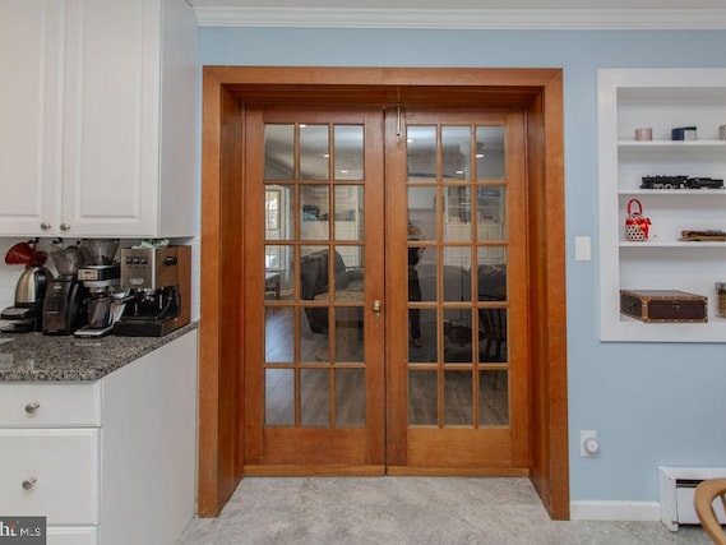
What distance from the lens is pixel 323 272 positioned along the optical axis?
97.5 inches

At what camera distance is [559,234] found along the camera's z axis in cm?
212

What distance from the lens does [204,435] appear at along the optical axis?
2.11m

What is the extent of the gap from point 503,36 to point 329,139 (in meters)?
1.06

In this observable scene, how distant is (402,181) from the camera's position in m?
2.45

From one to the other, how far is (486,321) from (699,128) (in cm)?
155

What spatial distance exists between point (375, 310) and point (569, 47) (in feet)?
5.61

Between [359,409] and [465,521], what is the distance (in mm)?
782

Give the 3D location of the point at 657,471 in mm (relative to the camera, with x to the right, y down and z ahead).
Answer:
(1469, 992, 2088)

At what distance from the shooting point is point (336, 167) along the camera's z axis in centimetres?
247

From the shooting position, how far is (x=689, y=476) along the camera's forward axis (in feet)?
6.65

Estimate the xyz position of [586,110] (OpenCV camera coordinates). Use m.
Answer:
(1.13, -0.82, 2.13)

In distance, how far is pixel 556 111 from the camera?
2127 mm

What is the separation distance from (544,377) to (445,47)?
5.80 ft

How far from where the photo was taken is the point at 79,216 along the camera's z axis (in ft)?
6.05

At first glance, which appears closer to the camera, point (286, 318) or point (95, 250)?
point (95, 250)

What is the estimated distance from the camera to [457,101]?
235 centimetres

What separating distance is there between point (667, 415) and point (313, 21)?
2.69 meters

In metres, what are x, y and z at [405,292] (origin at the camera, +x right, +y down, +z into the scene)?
(0.25, 0.12, 2.45)

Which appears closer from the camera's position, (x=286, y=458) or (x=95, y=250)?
(x=95, y=250)
